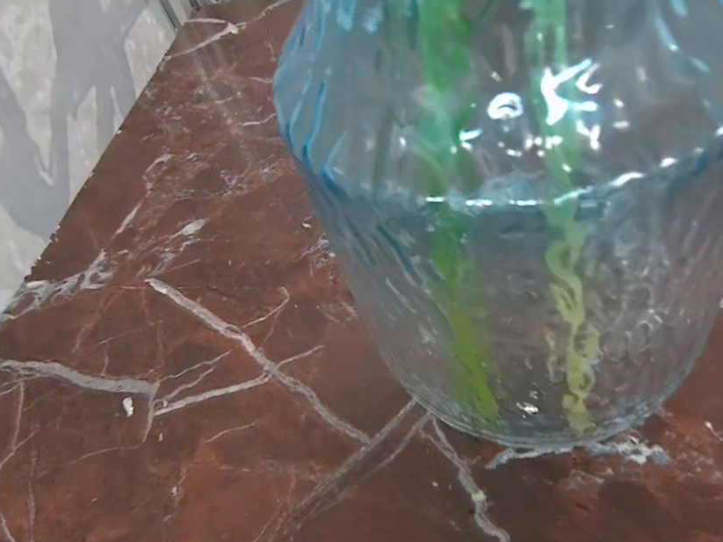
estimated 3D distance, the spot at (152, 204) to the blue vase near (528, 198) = 25.6 centimeters
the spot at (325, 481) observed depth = 20.6 centimeters
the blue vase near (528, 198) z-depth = 10.9 centimeters
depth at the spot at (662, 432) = 18.4 centimeters
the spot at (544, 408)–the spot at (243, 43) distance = 31.1 centimeters
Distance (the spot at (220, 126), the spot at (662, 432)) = 26.8 centimeters
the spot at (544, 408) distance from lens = 16.6 centimeters
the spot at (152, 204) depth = 32.1 centimeters
